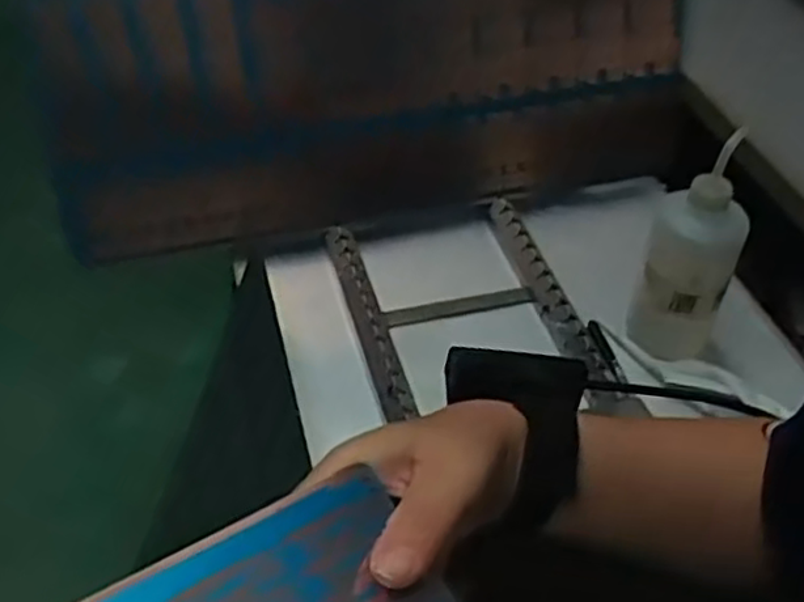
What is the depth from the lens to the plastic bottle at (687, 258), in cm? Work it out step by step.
Opposite edges: (738, 128), (661, 359)
Actual size parallel to the image plane ~ 20.3 cm
Size in the image = sqrt((738 - 661)**2 + (359 - 128)**2) = 243 px
Focal length ~ 840 px
Depth = focal length * actual size / size in the image = 840 * 20.3 / 243 = 70.2 cm
